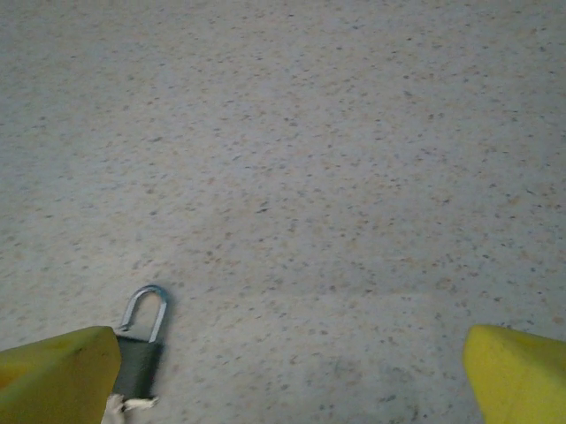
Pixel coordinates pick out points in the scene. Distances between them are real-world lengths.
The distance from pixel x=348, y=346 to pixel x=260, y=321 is 2 in.
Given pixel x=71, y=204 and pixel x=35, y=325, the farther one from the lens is pixel x=71, y=204.
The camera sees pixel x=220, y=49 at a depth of 11 in.
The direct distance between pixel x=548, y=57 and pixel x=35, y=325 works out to 15 in.
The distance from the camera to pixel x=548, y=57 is 10 in.
